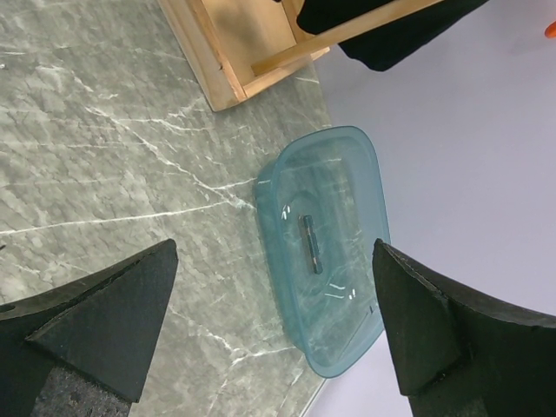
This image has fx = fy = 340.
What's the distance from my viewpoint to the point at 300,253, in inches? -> 22.4 inches
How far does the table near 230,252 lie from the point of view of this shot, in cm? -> 46.2 centimeters
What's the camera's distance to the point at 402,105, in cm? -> 55.8 centimeters
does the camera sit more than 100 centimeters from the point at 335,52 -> No
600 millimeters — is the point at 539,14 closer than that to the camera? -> Yes
